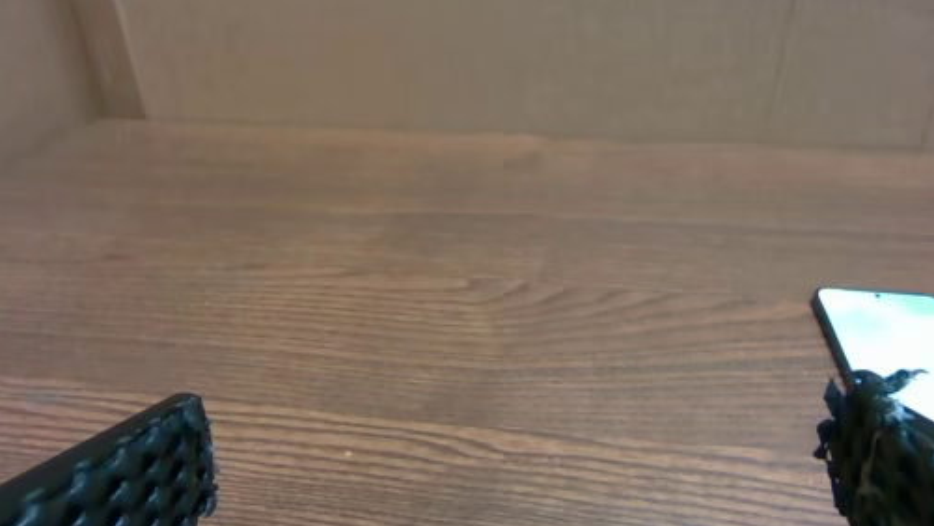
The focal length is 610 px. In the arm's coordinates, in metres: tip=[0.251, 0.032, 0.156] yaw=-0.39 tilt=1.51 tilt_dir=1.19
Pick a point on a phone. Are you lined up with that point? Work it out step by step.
Phone: at (895, 331)
Where the gripper would land if lowered straight down: below the picture
Offset right in the picture ≈ 0.227 m
Offset up in the picture ≈ 0.203 m
Picture right, in the arm's axes = (cos(yaw), sin(yaw)) = (cos(-0.39), sin(-0.39)) = (0.925, -0.380)
Picture up, in the arm's axes = (-sin(yaw), cos(yaw)) = (0.380, 0.925)
Move = offset right × picture right + offset up × picture up = 0.227 × (0.925, -0.380) + 0.203 × (0.380, 0.925) = (0.287, 0.102) m
New position = tip + move = (0.251, 0.032) + (0.287, 0.102) = (0.538, 0.134) m
Length of the move = √(0.287² + 0.102²) = 0.305 m
Lined up (within 0.02 m)? 0.305 ≥ 0.02, so no
